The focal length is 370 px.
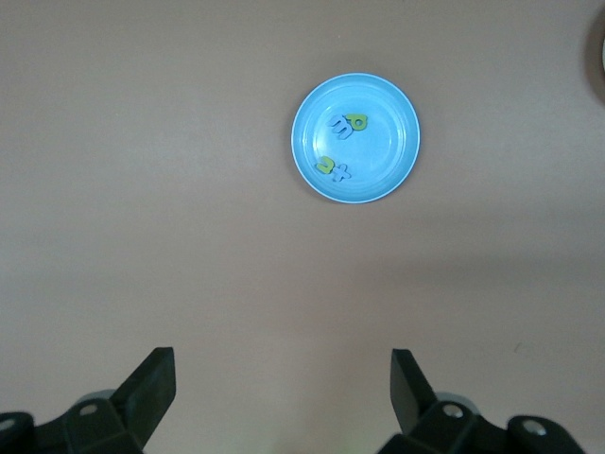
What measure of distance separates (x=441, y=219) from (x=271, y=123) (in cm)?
32.2

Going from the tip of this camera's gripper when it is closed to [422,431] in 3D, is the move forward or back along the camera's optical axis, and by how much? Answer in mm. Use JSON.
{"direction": "back", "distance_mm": 70}

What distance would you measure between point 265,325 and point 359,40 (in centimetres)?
50.0

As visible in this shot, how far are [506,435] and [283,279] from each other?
1.792ft

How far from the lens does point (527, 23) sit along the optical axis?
556 millimetres

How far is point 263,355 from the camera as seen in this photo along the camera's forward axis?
2.167 ft

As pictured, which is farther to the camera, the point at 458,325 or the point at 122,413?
the point at 458,325

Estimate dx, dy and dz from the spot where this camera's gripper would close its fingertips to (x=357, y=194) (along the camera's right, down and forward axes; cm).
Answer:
(9.5, -12.2, 42.9)

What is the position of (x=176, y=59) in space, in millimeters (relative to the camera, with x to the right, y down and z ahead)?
(-210, -279, 591)

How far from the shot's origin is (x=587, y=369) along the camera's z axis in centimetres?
63.2

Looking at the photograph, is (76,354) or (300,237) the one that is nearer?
(300,237)

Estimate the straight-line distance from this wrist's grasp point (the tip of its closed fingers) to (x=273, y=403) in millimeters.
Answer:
572

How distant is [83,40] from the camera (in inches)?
23.38

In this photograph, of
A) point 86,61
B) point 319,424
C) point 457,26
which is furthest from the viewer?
point 319,424

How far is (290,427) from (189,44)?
2.265 feet

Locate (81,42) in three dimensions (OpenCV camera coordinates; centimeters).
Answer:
(-36.6, -30.9, 59.5)

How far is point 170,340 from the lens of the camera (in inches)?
26.20

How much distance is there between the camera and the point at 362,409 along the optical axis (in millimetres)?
666

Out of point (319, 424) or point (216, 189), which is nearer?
point (216, 189)

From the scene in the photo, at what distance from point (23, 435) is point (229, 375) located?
61.5 centimetres

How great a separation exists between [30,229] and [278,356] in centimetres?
49.7

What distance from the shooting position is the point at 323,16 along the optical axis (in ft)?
1.868

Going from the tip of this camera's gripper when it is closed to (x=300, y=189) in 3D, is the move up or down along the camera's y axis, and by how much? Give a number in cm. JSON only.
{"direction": "up", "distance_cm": 13.1}

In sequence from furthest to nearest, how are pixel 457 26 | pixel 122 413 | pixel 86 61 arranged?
pixel 86 61, pixel 457 26, pixel 122 413

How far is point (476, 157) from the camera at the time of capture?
1.932 ft

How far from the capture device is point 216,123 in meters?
0.603

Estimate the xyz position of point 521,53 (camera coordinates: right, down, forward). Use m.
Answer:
(0.334, -0.275, 0.562)
